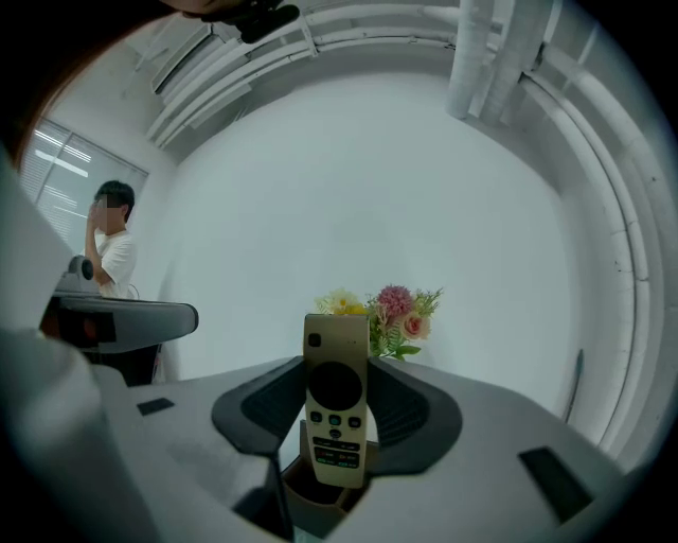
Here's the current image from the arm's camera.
How far into the scene is pixel <370, 292>, counting from the camera? In m, please. Leave out the unit. 0.476
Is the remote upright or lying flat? Upright
depth of pixel <304, 231>
In m, please. Leave out the unit. 0.557
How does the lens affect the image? The wide fisheye lens bends straight lines and leaves dark corners.
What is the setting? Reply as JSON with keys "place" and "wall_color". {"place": "indoor room", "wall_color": "white"}
Range to the gold remote control at <338, 398>? In m, please. Leave out the unit. 0.095
Need depth of pixel <254, 277> from the camera. In m, please. Leave out the unit. 0.578
